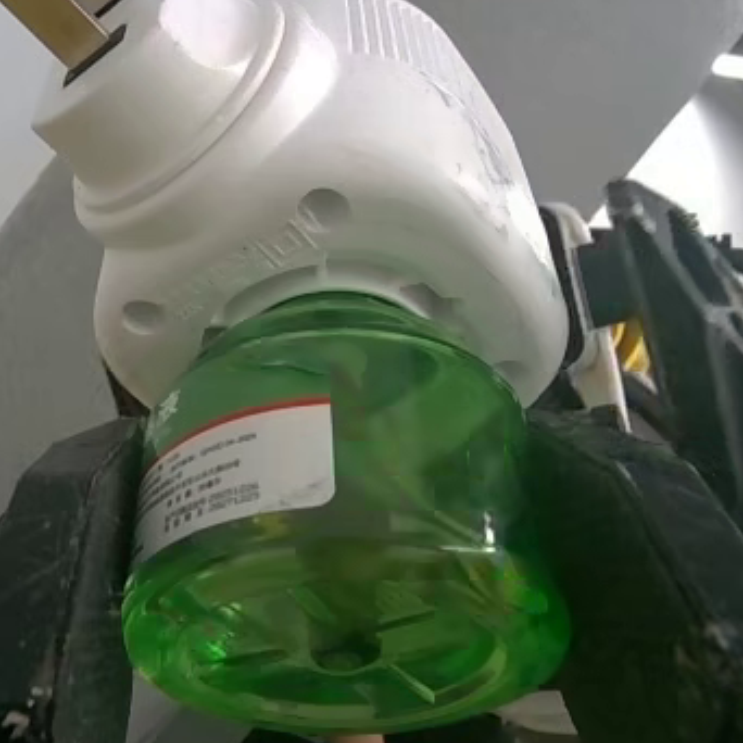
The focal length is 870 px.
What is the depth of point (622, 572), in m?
0.071
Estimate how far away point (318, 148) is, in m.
0.091
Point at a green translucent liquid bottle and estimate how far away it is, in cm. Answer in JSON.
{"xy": [339, 578], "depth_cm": 7.3}
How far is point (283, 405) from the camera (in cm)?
8.1
